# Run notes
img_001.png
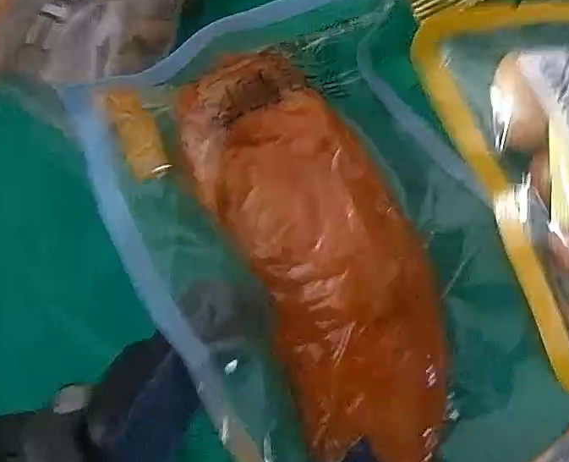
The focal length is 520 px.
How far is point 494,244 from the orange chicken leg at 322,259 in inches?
1.7in

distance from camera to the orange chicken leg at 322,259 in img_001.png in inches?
3.8in

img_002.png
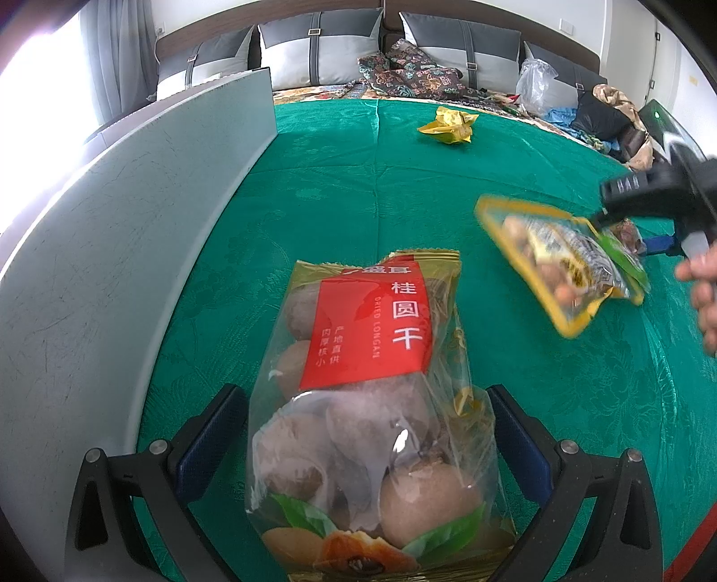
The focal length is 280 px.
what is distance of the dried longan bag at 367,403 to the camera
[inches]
2.4in

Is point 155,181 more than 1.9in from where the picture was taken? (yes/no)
yes

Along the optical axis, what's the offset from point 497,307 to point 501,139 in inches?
6.7in

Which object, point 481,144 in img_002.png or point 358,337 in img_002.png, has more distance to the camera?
point 481,144 in img_002.png

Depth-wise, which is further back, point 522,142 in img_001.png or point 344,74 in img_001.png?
point 344,74 in img_001.png

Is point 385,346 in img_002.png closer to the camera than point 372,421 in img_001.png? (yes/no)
yes

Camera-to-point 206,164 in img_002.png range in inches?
6.3in

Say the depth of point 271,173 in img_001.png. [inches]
4.0in

